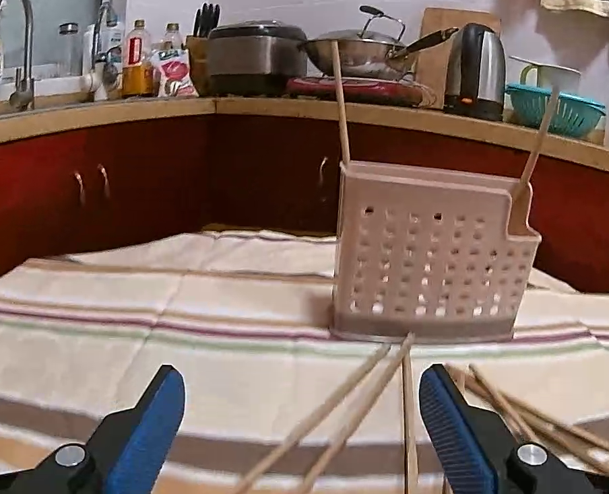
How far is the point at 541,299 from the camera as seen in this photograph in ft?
1.430

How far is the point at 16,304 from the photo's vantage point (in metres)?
0.366

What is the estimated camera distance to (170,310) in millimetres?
385

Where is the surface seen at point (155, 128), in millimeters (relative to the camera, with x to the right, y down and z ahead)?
(-328, -265, 852)

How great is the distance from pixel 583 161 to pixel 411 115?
340 millimetres

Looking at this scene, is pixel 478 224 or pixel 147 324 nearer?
pixel 478 224

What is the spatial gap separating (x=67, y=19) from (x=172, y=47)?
484 millimetres

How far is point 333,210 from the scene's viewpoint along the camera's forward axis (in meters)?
0.921

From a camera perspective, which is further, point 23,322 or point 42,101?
point 42,101

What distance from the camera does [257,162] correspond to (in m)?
0.988

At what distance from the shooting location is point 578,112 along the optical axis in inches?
32.10

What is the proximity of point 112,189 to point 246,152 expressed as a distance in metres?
0.349

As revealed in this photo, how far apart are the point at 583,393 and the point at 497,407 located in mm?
91

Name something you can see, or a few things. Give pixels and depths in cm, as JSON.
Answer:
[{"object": "perforated holder", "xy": [428, 264], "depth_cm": 33.2}, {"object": "striped cloth", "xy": [34, 372], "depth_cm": 27.4}]

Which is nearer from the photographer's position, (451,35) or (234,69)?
(451,35)

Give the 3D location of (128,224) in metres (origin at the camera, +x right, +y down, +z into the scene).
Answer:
(-0.379, -0.052, 0.840)

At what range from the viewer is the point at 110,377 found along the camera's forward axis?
0.282 m

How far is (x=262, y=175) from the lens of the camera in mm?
992
